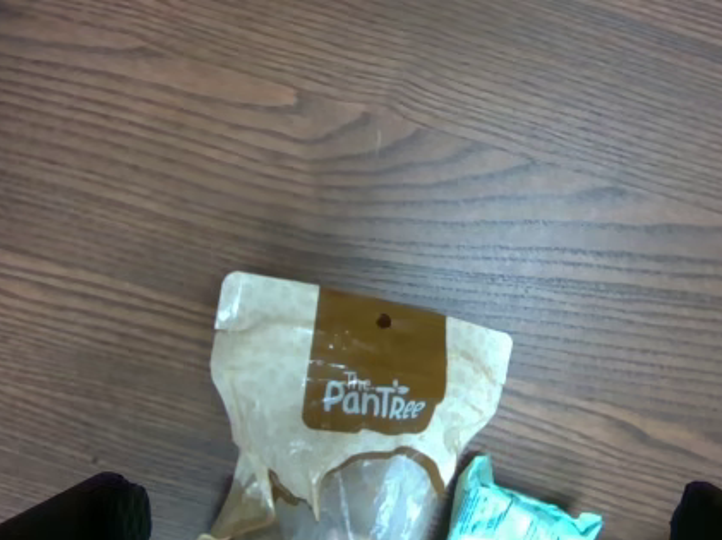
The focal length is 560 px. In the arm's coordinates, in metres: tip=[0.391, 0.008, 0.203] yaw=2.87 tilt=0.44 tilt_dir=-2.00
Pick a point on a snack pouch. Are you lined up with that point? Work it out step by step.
Snack pouch: pixel (359, 378)
Spot straight below the gripper: (377, 377)
Offset right in the image ≈ -0.008 m
Offset up in the image ≈ 0.000 m
Image right, in the arm's axes = (cos(yaw), sin(yaw)) = (cos(2.87), sin(2.87)) = (-0.963, 0.268)
Image up, in the arm's axes = (-sin(yaw), cos(yaw)) = (-0.268, -0.963)
Move = offset right · image right + offset up · image up = -0.008 · (-0.963, 0.268) + 0.000 · (-0.268, -0.963) = (0.008, -0.002) m
New position = tip + move = (0.391, 0.008) + (0.008, -0.002) = (0.399, 0.006) m
Length of the move = √(0.008² + (-0.002)²) = 0.008 m
Lined up (within 0.02 m)? 0.008 < 0.02, so yes
